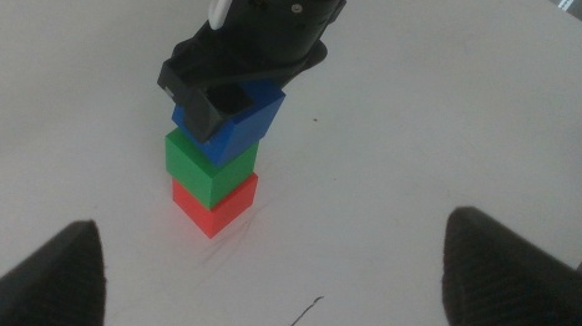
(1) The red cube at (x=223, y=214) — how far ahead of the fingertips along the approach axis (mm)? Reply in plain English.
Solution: The gripper's remaining advance to be level with the red cube at (x=223, y=214) is 308 mm.
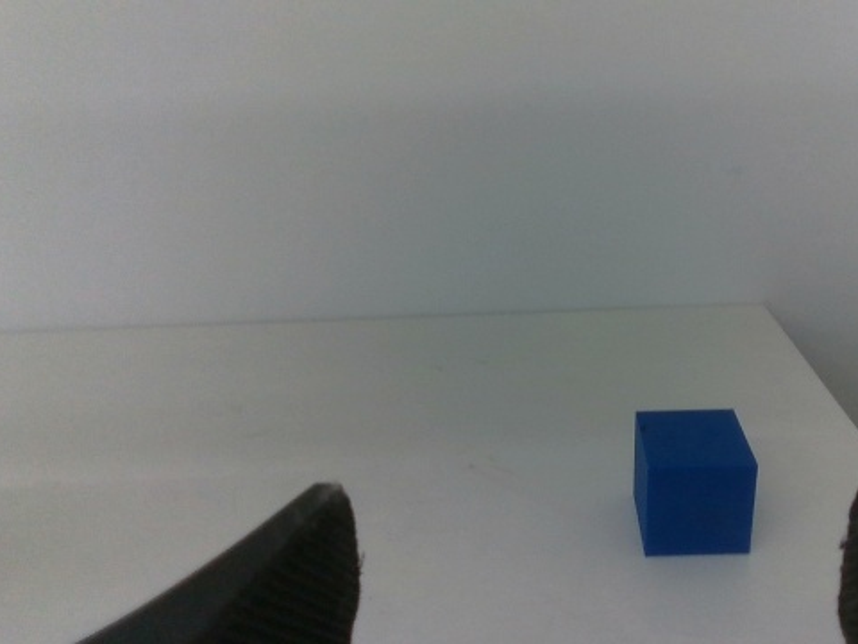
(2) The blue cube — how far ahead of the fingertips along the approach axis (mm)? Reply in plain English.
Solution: The gripper's remaining advance to be level with the blue cube is 218 mm.
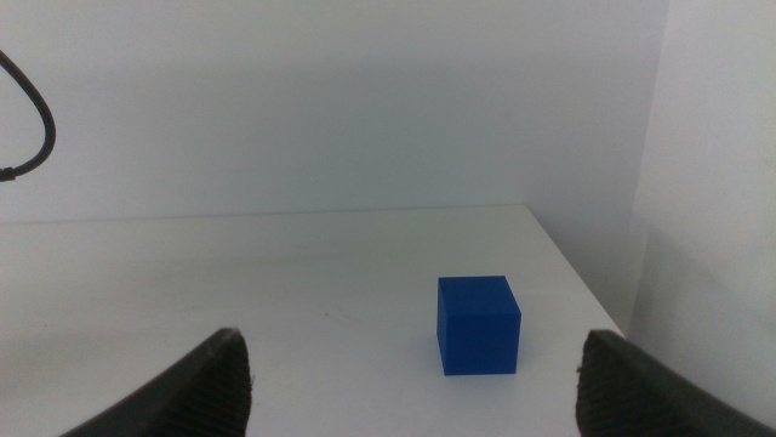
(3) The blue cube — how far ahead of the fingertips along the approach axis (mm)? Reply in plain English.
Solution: The gripper's remaining advance to be level with the blue cube is 218 mm.
